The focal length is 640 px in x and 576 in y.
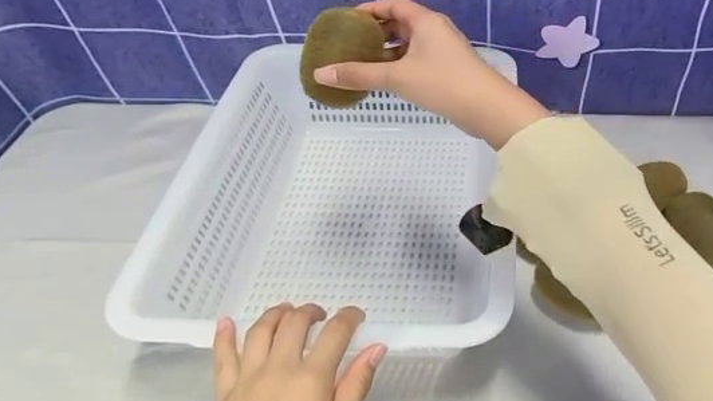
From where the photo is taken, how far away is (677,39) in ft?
1.843

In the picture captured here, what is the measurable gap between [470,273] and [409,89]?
0.766ft

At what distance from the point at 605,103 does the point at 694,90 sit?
9.7 cm

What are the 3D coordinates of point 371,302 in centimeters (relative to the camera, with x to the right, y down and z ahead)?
(1.5, 9.3, 55.6)

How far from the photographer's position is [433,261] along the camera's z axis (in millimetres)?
574

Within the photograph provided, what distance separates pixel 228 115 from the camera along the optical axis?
60.2 cm

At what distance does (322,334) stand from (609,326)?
0.549 feet

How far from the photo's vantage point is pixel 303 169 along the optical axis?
26.64 inches

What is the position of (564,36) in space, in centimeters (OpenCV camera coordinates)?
(19.6, -17.2, 57.5)

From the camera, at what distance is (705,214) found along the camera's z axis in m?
0.504

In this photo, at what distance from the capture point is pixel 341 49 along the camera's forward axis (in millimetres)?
418

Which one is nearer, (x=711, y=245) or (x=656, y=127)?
(x=711, y=245)

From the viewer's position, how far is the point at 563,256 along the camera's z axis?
1.057 ft

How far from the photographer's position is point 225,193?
58.9 centimetres

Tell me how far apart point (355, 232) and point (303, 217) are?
0.057m

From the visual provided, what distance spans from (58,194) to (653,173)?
0.574m

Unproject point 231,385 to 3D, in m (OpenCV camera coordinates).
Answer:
(-0.066, 0.112, 0.400)

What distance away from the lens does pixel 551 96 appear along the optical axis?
25.37 inches

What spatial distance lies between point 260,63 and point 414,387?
1.162 ft

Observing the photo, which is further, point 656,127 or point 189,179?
point 656,127
